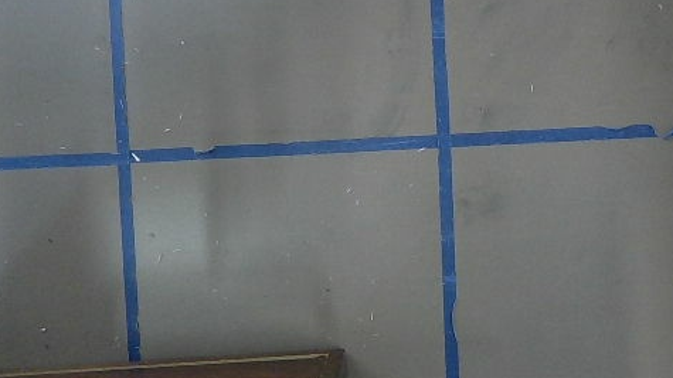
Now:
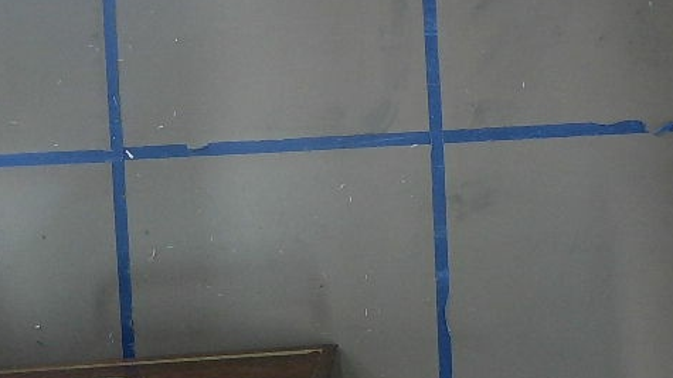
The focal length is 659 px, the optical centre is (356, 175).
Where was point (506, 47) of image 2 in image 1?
[515, 50]
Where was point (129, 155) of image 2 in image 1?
[136, 158]
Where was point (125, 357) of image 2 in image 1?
[130, 360]
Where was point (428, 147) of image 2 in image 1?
[436, 151]
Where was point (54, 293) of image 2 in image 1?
[60, 296]
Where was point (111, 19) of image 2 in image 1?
[117, 21]
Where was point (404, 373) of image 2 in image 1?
[411, 377]
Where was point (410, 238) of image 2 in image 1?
[417, 242]
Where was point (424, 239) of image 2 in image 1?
[431, 244]
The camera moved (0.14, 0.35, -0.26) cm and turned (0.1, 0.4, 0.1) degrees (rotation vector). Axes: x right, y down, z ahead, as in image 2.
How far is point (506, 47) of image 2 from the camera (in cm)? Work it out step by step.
Match in image 1: (515, 50)
Lens distortion: small
Corrected for the turn = (515, 50) rotated by (-0.1, -0.4, -0.1) degrees = (510, 51)
Parallax in x = 510 - 506 = 4 px, too small to triangulate
Depth ≈ 48.8 cm
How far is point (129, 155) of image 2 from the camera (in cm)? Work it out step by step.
Match in image 1: (136, 158)
Lens distortion: small
Corrected for the turn = (136, 158) rotated by (-0.1, -0.4, -0.1) degrees = (131, 160)
Parallax in y = 160 - 155 = 5 px, too small to triangulate
Depth ≈ 50.5 cm
